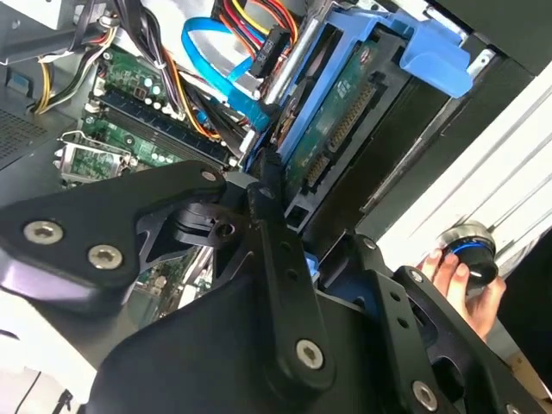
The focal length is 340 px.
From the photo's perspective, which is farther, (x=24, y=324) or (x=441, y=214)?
(x=441, y=214)

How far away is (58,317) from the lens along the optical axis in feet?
0.200

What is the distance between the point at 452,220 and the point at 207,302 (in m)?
0.429

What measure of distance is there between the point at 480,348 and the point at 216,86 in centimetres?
15.1

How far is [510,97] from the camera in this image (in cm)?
17.2

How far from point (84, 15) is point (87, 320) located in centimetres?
26.1

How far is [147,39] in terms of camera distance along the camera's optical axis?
0.262 meters

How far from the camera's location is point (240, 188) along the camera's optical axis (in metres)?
0.120

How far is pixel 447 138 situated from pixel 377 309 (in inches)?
5.38

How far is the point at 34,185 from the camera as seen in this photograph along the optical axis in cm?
34.9

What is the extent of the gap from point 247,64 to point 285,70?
89 millimetres

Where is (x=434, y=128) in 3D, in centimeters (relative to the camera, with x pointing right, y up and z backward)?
(8.9, 4.3, -18.9)

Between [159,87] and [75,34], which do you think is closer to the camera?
[75,34]

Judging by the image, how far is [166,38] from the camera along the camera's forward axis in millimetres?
331

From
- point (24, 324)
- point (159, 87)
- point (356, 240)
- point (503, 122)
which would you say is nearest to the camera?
point (24, 324)

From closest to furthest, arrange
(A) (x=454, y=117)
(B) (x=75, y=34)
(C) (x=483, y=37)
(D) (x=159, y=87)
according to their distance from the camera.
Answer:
(C) (x=483, y=37), (A) (x=454, y=117), (B) (x=75, y=34), (D) (x=159, y=87)

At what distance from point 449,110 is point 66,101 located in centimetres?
36.8

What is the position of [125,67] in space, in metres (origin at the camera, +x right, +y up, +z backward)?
(-0.145, 0.135, -0.332)

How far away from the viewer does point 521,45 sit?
159mm

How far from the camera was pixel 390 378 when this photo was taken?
0.068m

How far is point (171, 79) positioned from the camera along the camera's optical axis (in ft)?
0.919

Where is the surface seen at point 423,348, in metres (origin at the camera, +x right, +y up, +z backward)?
(0.034, -0.033, -0.078)

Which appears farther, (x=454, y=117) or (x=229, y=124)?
(x=229, y=124)
